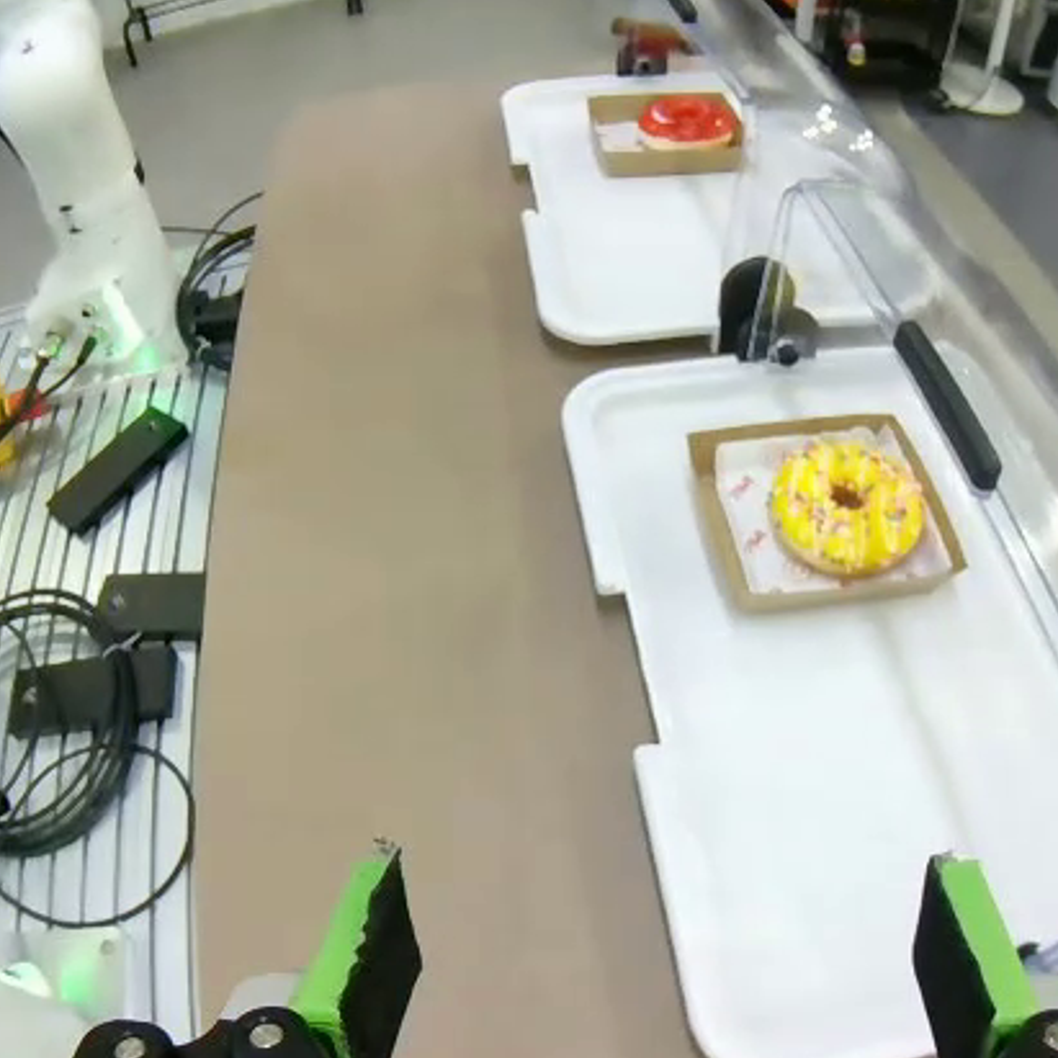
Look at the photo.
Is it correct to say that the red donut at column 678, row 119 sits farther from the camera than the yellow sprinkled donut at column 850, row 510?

yes

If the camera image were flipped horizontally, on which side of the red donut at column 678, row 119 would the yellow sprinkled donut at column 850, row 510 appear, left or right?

left

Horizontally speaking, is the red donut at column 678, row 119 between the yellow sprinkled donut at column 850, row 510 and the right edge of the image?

no

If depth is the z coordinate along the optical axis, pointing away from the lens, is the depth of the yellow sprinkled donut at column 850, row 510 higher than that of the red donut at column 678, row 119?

no

